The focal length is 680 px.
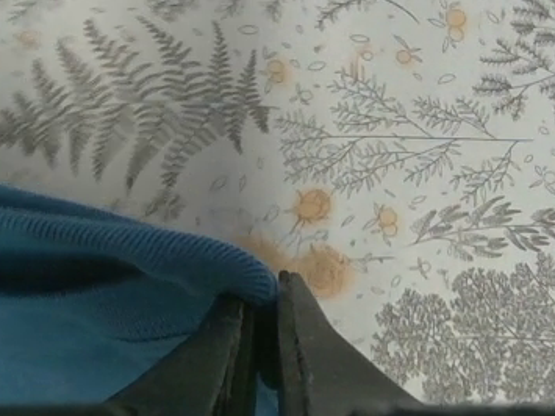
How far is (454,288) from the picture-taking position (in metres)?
0.399

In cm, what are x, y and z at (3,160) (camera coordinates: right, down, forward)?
(-14.9, -2.6, 36.5)

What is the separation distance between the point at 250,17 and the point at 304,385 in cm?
33.7

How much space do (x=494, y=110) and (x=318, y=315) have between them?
0.329m

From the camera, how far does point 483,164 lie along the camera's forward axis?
0.408 m

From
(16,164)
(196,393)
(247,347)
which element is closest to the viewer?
(196,393)

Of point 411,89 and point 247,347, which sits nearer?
point 247,347

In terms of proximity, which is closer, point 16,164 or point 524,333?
point 16,164

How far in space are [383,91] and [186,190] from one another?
0.428 feet

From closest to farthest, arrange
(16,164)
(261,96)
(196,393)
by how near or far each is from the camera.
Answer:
(196,393), (16,164), (261,96)

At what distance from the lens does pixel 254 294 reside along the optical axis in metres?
0.128

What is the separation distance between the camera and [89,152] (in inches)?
14.73

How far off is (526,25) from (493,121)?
0.066 m

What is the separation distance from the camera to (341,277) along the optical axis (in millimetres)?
390

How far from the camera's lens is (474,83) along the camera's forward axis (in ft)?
1.351

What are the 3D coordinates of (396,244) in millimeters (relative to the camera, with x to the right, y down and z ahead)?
(69, 21, 396)

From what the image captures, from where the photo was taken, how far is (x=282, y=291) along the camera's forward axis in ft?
0.431

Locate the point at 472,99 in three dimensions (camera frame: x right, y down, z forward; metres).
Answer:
(0.118, -0.066, 0.411)

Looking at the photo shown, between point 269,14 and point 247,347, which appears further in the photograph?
point 269,14

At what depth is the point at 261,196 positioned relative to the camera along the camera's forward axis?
0.387 m

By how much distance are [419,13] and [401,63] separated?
34 millimetres

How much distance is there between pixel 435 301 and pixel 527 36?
174 mm

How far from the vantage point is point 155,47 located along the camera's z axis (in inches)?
15.16
